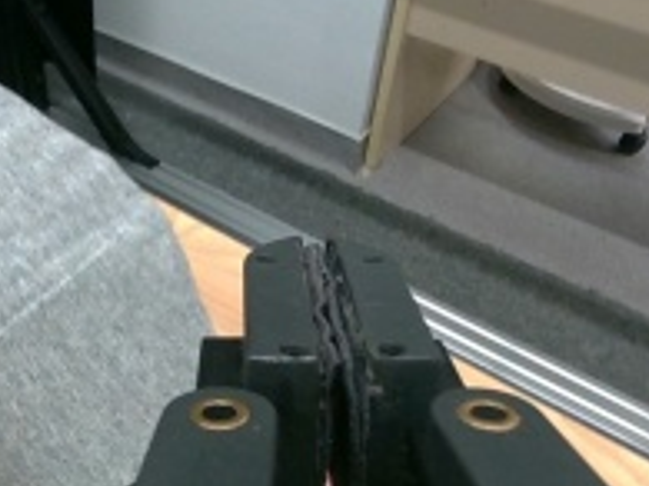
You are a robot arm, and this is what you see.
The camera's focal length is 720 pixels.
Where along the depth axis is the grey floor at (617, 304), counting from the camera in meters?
Somewhere near 1.360 metres.
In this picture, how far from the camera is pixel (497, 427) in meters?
Its depth is about 0.071 metres.
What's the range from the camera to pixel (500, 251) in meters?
Somewhere near 1.432 metres.
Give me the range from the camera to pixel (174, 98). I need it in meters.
Roughly 1.709 metres.
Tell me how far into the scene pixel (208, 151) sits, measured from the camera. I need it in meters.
It's about 1.566 metres away.
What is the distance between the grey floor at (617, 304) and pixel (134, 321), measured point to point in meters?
1.289 metres or so.
